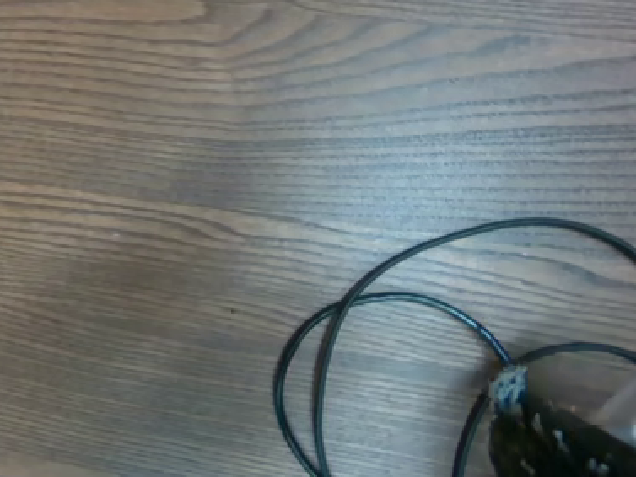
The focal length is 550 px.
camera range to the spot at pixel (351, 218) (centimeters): 32
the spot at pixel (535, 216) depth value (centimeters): 33
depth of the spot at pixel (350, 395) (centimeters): 32
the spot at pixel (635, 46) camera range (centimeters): 33
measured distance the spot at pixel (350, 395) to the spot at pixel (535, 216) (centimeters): 14
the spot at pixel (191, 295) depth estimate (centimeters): 31
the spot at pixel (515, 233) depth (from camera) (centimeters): 33
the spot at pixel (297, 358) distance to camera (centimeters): 32
